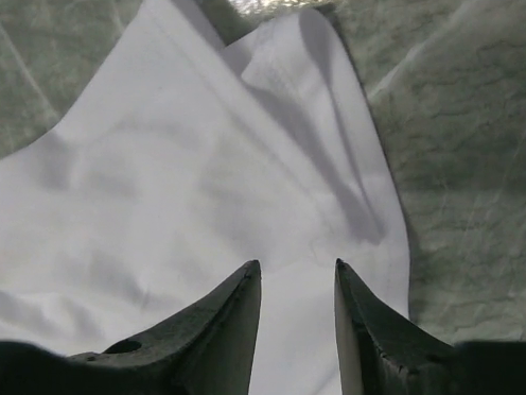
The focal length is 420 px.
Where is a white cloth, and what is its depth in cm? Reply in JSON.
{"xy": [204, 157], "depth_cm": 18.0}
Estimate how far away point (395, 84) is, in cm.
15.2
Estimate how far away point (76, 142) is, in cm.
19.6
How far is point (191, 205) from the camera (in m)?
0.194
